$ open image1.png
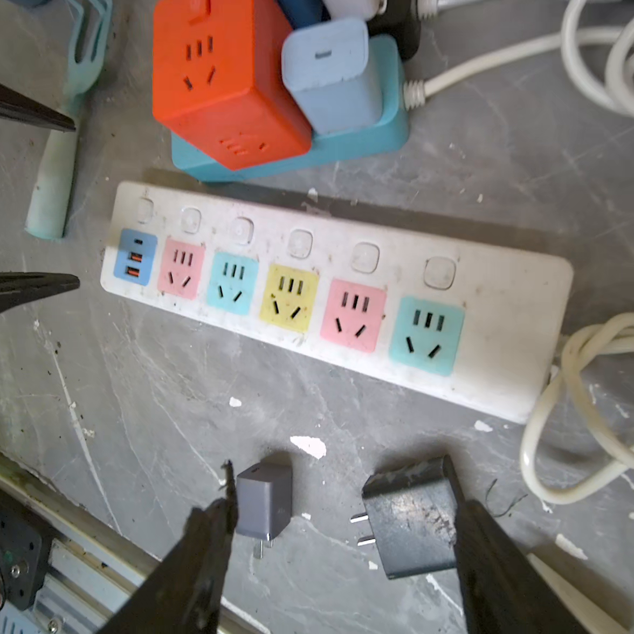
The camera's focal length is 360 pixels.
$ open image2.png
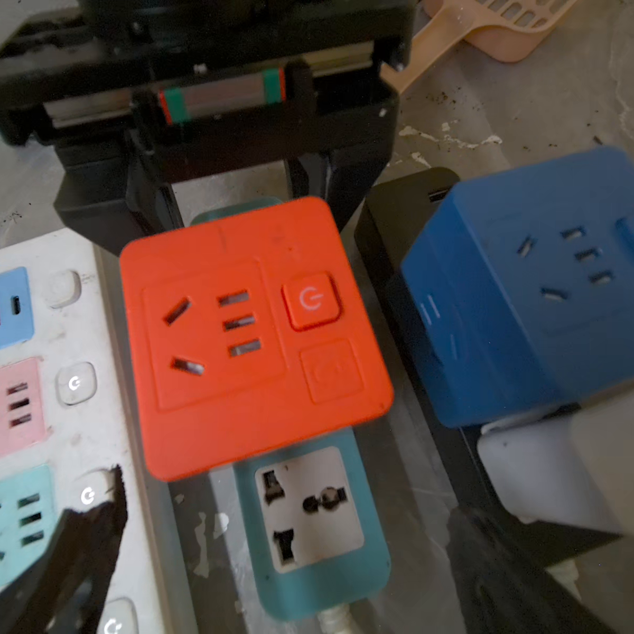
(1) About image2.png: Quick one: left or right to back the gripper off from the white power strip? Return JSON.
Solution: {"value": "right"}
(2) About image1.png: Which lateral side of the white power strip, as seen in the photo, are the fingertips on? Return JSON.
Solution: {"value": "left"}
